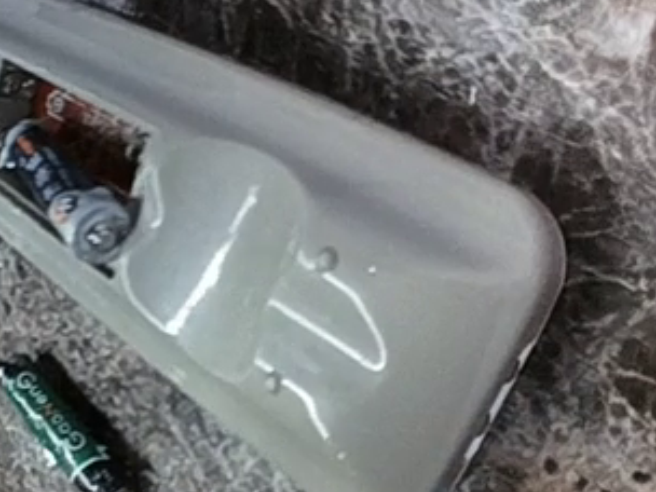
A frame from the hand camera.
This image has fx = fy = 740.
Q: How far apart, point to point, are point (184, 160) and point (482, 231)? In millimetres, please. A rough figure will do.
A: Taking depth into account, point (184, 160) and point (482, 231) are 43 millimetres apart.
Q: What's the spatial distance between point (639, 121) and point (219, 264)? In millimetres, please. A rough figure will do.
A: The direct distance between point (639, 121) and point (219, 264) works out to 58 millimetres.
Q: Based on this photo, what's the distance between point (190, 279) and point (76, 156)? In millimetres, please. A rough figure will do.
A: Point (76, 156) lies at a distance from point (190, 279) of about 35 millimetres.
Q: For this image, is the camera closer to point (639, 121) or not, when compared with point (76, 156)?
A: yes
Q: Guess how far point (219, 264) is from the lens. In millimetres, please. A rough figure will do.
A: The image puts point (219, 264) at a depth of 97 millimetres.
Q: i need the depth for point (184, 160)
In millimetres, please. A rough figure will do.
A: Point (184, 160) sits 101 millimetres from the camera.
